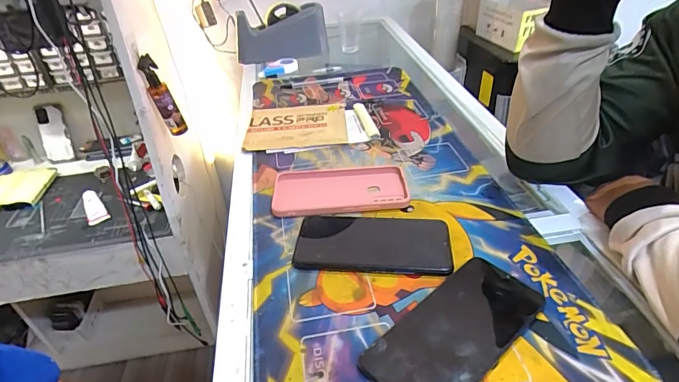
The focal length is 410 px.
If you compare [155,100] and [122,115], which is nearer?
[155,100]

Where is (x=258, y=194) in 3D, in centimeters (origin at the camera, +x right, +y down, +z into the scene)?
(-9.9, 0.5, 49.9)

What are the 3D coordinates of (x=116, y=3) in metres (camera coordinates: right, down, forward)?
(-0.340, -0.285, 0.622)

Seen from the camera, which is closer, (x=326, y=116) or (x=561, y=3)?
(x=561, y=3)

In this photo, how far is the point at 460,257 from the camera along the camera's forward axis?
0.400 meters

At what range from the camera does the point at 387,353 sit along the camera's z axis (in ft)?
1.059

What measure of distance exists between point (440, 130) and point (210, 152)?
836 millimetres

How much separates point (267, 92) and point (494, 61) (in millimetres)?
600

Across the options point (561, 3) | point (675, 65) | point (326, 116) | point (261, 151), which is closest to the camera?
point (561, 3)

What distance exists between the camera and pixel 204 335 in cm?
106.3

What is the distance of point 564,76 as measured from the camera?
0.382 meters

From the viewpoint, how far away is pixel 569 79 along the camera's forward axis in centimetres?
38.1

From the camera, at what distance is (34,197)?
97.6 centimetres

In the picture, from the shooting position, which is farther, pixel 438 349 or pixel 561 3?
pixel 561 3

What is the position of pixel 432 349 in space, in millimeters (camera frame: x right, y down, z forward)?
(74, 126, 324)

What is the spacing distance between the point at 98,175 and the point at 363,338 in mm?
937

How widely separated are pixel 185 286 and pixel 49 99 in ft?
1.898

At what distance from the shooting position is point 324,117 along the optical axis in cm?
64.3

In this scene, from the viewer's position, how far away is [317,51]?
3.055ft

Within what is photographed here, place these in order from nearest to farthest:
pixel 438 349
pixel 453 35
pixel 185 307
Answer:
1. pixel 438 349
2. pixel 185 307
3. pixel 453 35

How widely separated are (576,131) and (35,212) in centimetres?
106.1

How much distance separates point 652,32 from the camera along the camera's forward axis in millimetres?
442

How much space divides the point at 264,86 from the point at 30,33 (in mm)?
380
